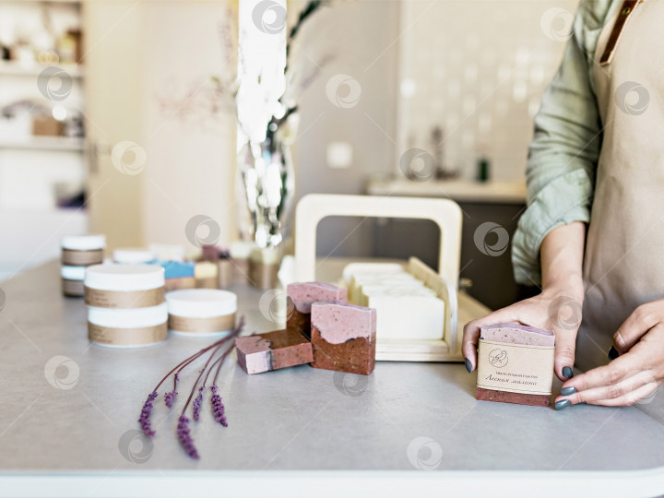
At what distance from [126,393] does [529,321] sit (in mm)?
525

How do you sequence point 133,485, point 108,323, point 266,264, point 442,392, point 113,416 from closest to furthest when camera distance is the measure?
point 133,485 → point 113,416 → point 442,392 → point 108,323 → point 266,264

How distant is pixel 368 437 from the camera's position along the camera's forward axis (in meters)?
0.60

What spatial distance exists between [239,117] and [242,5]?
436mm

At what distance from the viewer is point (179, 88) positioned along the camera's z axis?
434 cm

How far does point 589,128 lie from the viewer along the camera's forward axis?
1.05 m

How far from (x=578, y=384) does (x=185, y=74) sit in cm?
429

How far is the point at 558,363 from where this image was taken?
2.43ft

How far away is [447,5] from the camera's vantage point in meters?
3.20

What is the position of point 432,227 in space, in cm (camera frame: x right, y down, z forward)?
(46, -10, 271)

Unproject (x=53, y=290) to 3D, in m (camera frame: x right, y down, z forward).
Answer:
(-0.62, 0.09, 1.31)

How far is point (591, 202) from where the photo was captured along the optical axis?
1015 millimetres

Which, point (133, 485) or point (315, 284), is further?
point (315, 284)

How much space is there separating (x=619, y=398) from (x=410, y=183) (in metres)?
2.23

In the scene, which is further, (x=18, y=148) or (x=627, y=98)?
(x=18, y=148)

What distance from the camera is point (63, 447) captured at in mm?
553

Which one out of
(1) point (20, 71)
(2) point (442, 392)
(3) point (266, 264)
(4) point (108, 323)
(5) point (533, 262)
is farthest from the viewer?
(1) point (20, 71)

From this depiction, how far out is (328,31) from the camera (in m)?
3.00

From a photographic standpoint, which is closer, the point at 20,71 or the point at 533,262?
the point at 533,262

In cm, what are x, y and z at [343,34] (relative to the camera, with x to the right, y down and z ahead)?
(6, -110, 299)

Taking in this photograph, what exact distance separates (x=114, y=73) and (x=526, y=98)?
264cm

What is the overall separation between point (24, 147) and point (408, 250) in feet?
8.86

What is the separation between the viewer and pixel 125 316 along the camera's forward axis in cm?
88
